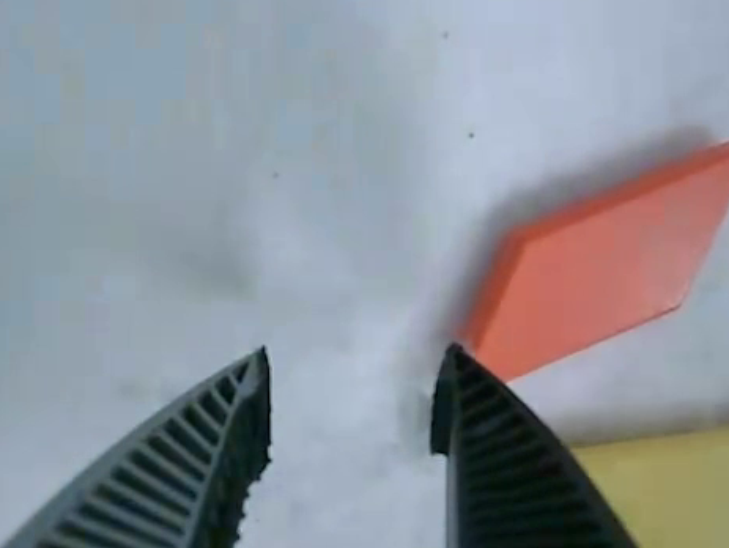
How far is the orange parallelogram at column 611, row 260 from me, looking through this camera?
0.138 m

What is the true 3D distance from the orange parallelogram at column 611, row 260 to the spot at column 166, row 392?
0.090 m

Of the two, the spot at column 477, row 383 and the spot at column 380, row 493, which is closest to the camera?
the spot at column 477, row 383

